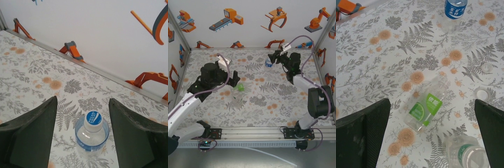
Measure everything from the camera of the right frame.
larger camera distance the white cap at (x=482, y=93) or the green-label bottle at (x=424, y=108):
The white cap.
the paler cap at (x=487, y=67) width (real):
0.036m.
the open bottle at (x=465, y=155) camera depth:
0.186m.
